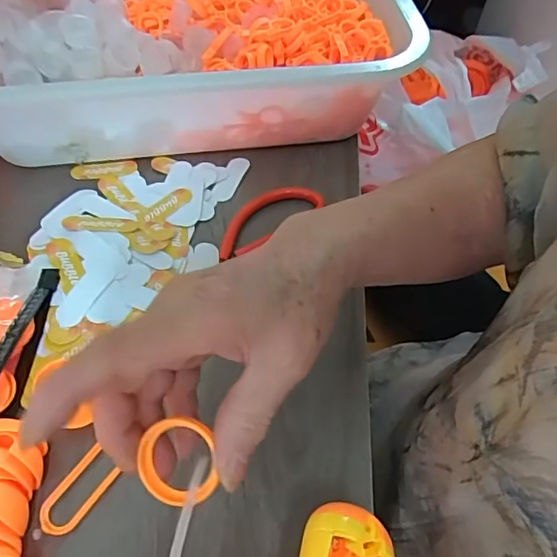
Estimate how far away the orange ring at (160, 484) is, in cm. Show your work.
Edge pixels: (177, 417), (177, 507)
Real size ≈ 3.7 cm
Size in the image = 507 − 417 = 90 px
Focal length ≈ 510 px
Distance from the camera = focal length × real size / size in the image = 510 × 3.7 / 90 = 21.0 cm
